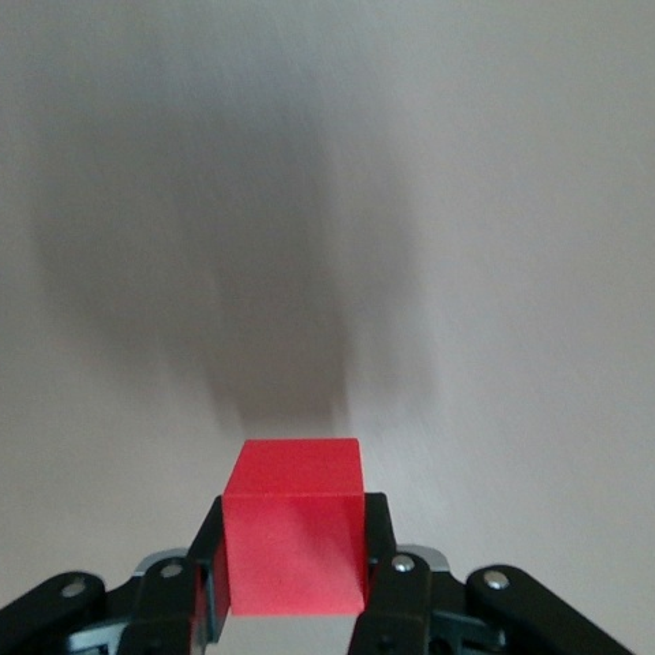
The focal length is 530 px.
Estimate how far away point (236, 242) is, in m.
0.196
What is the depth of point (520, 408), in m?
0.206
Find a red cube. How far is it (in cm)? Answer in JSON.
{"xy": [294, 498], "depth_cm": 12.9}
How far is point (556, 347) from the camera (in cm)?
20.4
